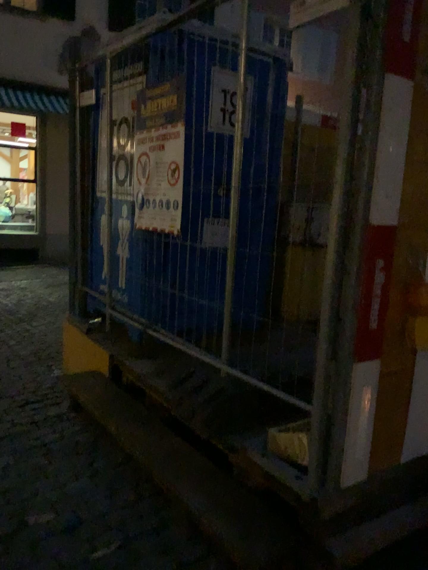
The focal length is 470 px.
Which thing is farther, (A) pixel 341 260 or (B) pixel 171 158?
(B) pixel 171 158

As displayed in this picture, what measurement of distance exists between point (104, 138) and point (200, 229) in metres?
1.67

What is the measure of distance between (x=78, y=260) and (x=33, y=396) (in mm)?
1287

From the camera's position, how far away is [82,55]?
3.81 metres

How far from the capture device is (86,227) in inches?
166

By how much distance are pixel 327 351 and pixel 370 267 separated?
347 millimetres

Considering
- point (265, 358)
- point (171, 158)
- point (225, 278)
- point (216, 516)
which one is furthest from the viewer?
point (265, 358)

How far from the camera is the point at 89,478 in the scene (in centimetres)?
252

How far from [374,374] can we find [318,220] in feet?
8.05

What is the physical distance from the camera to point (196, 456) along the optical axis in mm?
2404

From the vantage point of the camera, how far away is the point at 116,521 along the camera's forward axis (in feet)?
7.09

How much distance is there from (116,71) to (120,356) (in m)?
2.14

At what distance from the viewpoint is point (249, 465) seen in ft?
7.33

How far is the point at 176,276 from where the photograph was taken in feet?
10.2

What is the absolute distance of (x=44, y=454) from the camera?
2.80 m

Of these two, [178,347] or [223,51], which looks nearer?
[178,347]

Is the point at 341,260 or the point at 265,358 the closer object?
the point at 341,260

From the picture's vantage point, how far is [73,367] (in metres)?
3.82

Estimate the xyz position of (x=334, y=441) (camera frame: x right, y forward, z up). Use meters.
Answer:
(0.46, 1.80, -0.62)

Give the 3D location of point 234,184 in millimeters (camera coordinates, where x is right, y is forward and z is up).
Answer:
(103, 2312, 461)

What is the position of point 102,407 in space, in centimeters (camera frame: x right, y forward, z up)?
(-68, 290, -79)

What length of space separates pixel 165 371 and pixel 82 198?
78.4 inches

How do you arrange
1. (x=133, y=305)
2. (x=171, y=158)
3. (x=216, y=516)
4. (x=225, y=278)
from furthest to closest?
1. (x=133, y=305)
2. (x=171, y=158)
3. (x=225, y=278)
4. (x=216, y=516)
